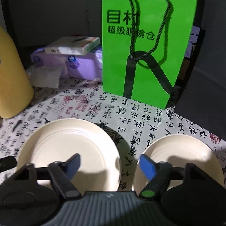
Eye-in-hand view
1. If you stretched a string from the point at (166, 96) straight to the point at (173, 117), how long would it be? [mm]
59
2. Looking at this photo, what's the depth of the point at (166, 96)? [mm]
287
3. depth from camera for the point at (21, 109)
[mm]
299
